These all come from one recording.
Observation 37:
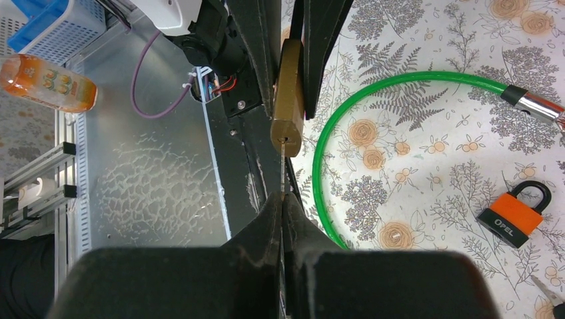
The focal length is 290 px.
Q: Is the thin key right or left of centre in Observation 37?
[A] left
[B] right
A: [B] right
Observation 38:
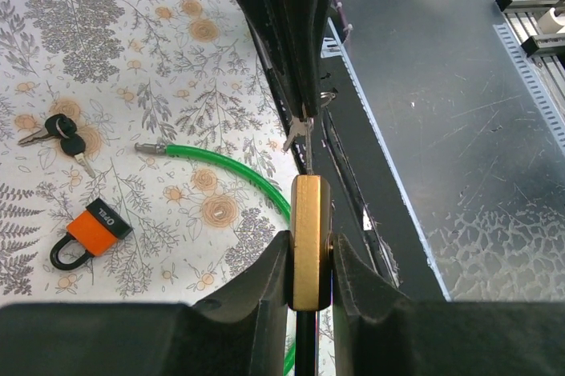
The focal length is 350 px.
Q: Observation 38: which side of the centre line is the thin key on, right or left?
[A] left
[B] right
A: [A] left
